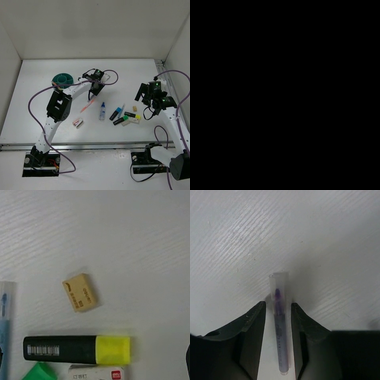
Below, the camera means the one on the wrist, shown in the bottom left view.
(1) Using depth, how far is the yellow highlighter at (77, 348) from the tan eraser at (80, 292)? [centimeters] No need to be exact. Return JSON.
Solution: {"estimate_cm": 5}
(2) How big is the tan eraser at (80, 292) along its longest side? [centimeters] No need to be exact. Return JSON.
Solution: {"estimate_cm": 3}
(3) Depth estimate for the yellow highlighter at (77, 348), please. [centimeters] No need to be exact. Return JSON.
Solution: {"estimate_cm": 30}
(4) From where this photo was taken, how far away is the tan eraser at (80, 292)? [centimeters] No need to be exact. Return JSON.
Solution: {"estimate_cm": 30}
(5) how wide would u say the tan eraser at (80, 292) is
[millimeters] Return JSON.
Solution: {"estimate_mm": 24}
